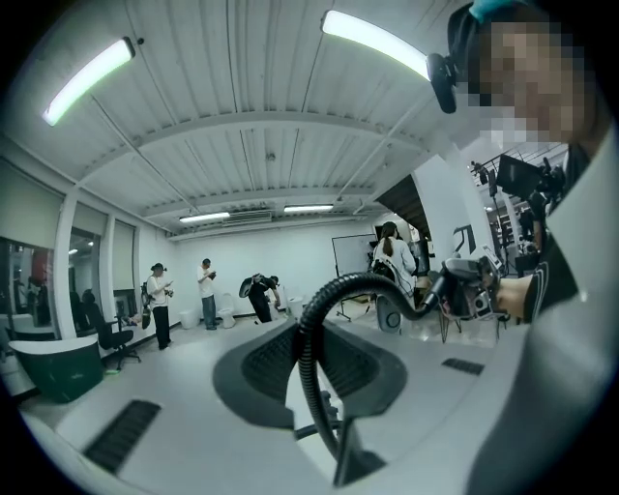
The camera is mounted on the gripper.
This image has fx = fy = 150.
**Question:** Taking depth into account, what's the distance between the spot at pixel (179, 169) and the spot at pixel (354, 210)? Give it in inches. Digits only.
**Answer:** 170.4

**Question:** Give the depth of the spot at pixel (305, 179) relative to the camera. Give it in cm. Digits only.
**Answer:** 250.5

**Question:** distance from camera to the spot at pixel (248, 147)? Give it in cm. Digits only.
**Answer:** 154.2

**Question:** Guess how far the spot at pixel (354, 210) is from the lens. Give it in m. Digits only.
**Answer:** 4.328

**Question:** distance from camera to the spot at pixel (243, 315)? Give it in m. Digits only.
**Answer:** 3.381

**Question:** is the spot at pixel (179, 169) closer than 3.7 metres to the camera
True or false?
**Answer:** true

